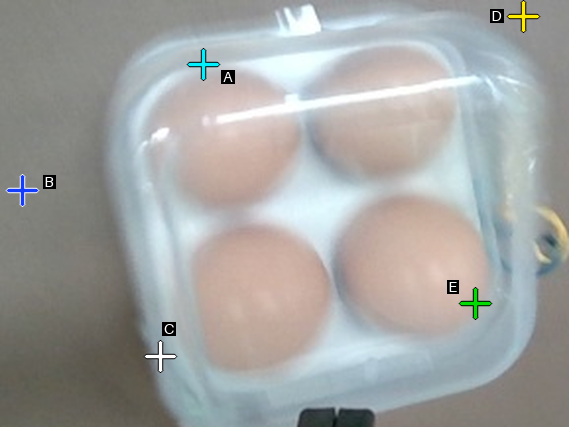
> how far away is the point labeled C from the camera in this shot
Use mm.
Approx. 222 millimetres
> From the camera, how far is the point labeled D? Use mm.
Approx. 257 millimetres
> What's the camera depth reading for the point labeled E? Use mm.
Approx. 214 millimetres
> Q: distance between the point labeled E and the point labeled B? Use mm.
Approx. 138 millimetres
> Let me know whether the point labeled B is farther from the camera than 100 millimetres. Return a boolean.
True
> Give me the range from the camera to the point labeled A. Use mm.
Approx. 227 millimetres
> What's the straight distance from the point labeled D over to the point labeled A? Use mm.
Approx. 114 millimetres
